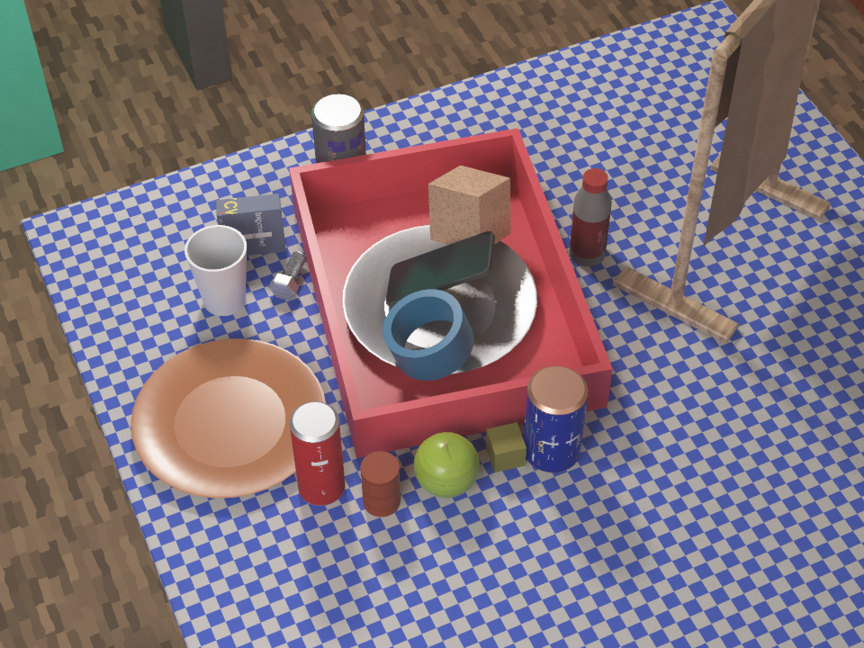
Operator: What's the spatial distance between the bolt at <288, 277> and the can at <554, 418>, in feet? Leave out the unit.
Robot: 1.4
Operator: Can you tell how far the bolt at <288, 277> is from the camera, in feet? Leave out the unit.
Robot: 6.3
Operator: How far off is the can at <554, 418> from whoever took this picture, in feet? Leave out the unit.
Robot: 5.5
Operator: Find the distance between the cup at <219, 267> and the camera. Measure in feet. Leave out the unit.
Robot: 6.3
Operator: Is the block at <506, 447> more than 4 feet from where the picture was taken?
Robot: Yes
